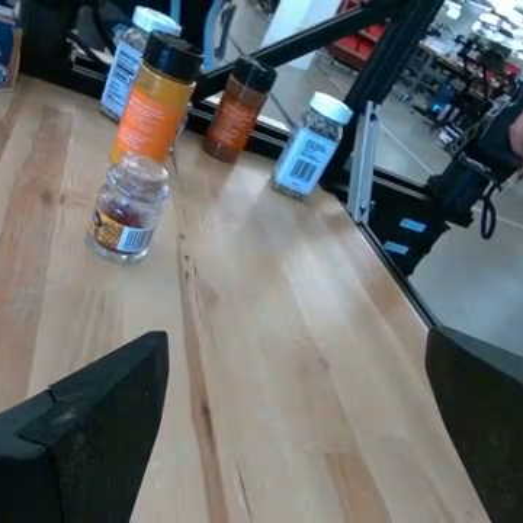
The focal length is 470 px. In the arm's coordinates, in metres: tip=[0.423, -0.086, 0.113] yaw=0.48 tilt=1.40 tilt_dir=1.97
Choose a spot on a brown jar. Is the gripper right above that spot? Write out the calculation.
Brown jar: at (250, 82)
Going straight down, the gripper lands: below the picture
Error right in the picture: about -0.005 m
Error up in the picture: about 0.421 m
Picture right, in the arm's axes = (cos(yaw), sin(yaw)) = (cos(0.48), sin(0.48)) = (0.887, 0.462)
Picture up, in the arm's axes = (-sin(yaw), cos(yaw)) = (-0.462, 0.887)
Move = error right * picture right + error up * picture up = -0.005 * (0.887, 0.462) + 0.421 * (-0.462, 0.887) = (-0.199, 0.371) m
New position = tip + move = (0.423, -0.086) + (-0.199, 0.371) = (0.224, 0.285) m
Length of the move = sqrt((-0.199)^2 + 0.371^2) = 0.421 m
Lined up (within 0.02 m)? 0.421 >= 0.02, so no
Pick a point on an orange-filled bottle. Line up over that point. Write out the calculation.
Orange-filled bottle: at (163, 87)
Going straight down, the gripper lands: below the picture
Error right in the picture: about -0.074 m
Error up in the picture: about 0.302 m
Picture right, in the arm's axes = (cos(yaw), sin(yaw)) = (cos(0.48), sin(0.48)) = (0.887, 0.462)
Picture up, in the arm's axes = (-sin(yaw), cos(yaw)) = (-0.462, 0.887)
Move = error right * picture right + error up * picture up = -0.074 * (0.887, 0.462) + 0.302 * (-0.462, 0.887) = (-0.205, 0.234) m
New position = tip + move = (0.423, -0.086) + (-0.205, 0.234) = (0.218, 0.148) m
Length of the move = sqrt((-0.205)^2 + 0.234^2) = 0.311 m
Lined up before moving (within 0.02 m)? 0.311 >= 0.02, so no
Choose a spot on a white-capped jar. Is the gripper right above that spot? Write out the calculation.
White-capped jar: at (314, 138)
Going straight down, the gripper lands: below the picture
Error right in the picture: about 0.075 m
Error up in the picture: about 0.395 m
Picture right, in the arm's axes = (cos(yaw), sin(yaw)) = (cos(0.48), sin(0.48)) = (0.887, 0.462)
Picture up, in the arm's axes = (-sin(yaw), cos(yaw)) = (-0.462, 0.887)
Move = error right * picture right + error up * picture up = 0.075 * (0.887, 0.462) + 0.395 * (-0.462, 0.887) = (-0.116, 0.385) m
New position = tip + move = (0.423, -0.086) + (-0.116, 0.385) = (0.307, 0.299) m
Length of the move = sqrt((-0.116)^2 + 0.385^2) = 0.402 m
Lined up (within 0.02 m)? 0.402 >= 0.02, so no
